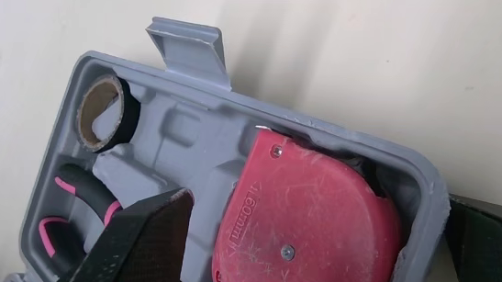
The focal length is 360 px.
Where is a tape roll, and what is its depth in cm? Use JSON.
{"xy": [109, 89], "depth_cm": 18.0}
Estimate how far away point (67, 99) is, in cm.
19.0
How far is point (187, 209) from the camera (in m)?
0.101
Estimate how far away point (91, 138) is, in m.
0.184
